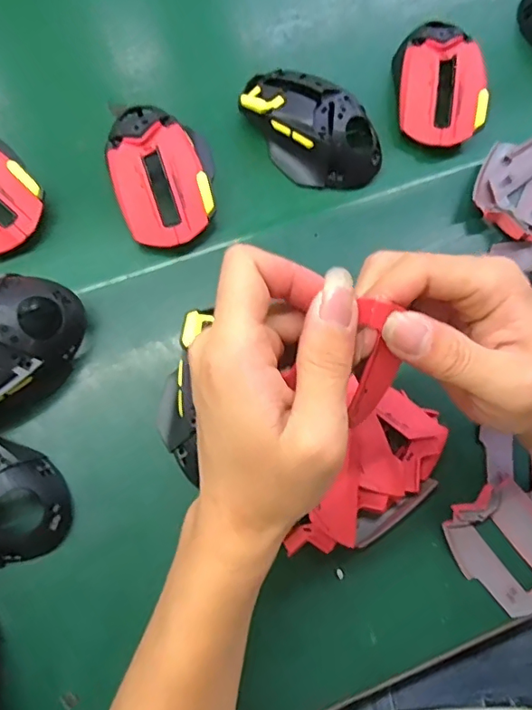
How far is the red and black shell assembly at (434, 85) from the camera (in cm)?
42.1
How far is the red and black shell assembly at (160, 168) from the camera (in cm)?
38.4
